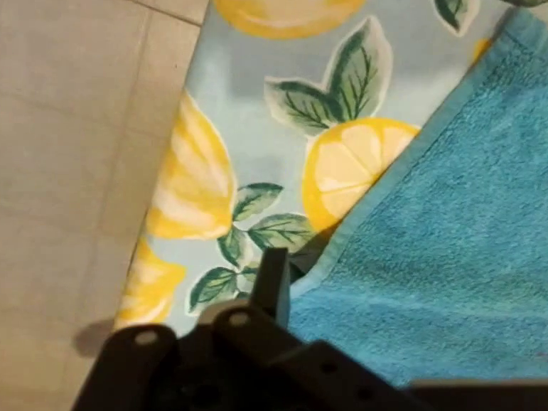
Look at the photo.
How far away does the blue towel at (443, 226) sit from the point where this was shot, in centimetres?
26.5 centimetres
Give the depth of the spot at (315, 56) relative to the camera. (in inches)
9.0 inches
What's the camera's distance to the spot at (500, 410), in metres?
0.085 metres
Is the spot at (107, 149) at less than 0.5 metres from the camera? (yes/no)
no
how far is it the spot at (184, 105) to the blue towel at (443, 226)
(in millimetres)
143 millimetres
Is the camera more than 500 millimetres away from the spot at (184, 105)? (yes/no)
no
